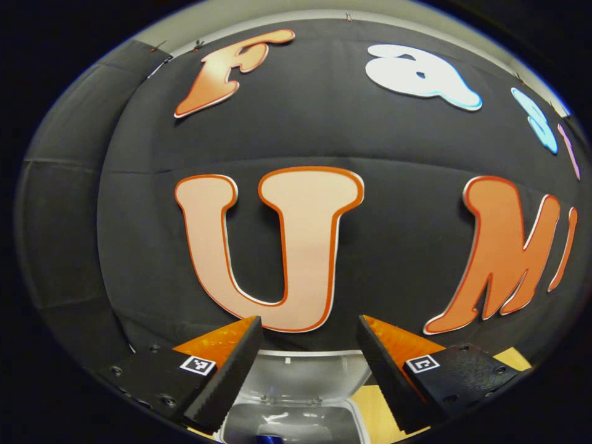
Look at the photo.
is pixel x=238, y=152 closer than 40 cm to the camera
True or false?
True
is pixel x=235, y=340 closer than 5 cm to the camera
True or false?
False
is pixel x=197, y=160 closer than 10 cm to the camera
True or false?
False
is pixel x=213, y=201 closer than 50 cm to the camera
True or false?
True
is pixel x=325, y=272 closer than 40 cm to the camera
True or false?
True
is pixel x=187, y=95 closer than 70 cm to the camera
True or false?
True
